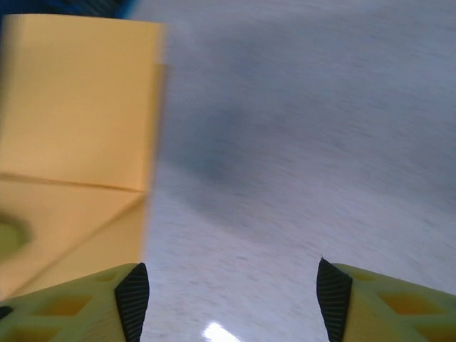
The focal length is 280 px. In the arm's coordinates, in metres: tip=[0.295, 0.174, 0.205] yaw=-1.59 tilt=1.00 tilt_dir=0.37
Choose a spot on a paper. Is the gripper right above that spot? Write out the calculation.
Paper: pixel (79, 107)
Going straight down, the gripper lands at: (346, 290)
Gap right in the picture ≈ -0.098 m
Gap up in the picture ≈ 0.101 m
Picture right, in the arm's axes = (cos(yaw), sin(yaw)) = (cos(-1.59), sin(-1.59)) = (-0.019, -1.000)
Picture up, in the arm's axes = (-sin(yaw), cos(yaw)) = (1.000, -0.019)
Move = gap right · picture right + gap up · picture up = -0.098 · (-0.019, -1.000) + 0.101 · (1.000, -0.019) = (0.103, 0.096) m
Goal = tip + move = (0.295, 0.174) + (0.103, 0.096) = (0.398, 0.270) m
Length of the move = √(0.103² + 0.096²) = 0.141 m
Lined up (within 0.02 m)? 0.141 ≥ 0.02, so no
